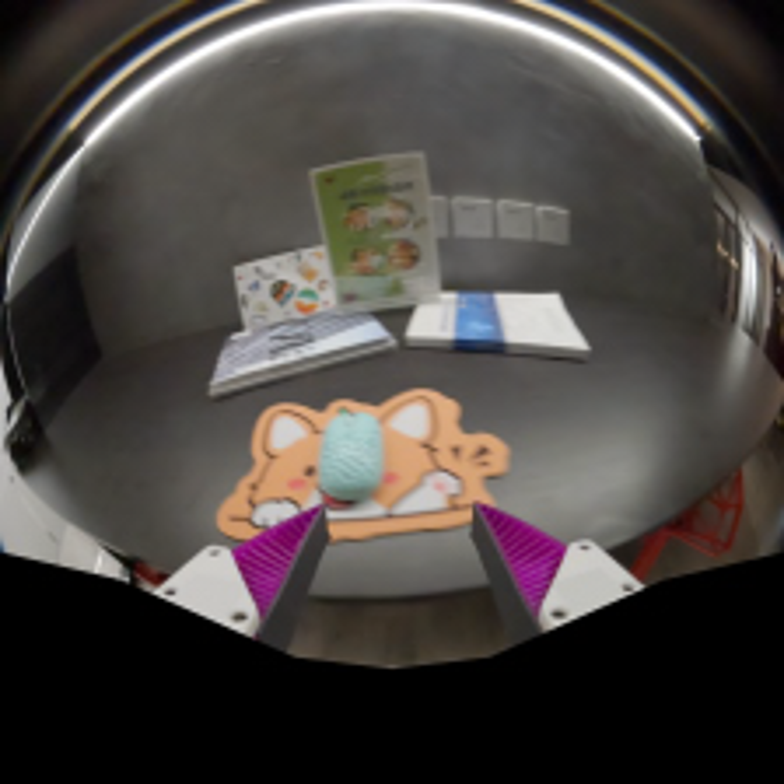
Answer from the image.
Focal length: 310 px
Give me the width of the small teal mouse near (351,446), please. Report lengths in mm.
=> 55mm.
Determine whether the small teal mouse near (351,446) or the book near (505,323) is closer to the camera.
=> The small teal mouse.
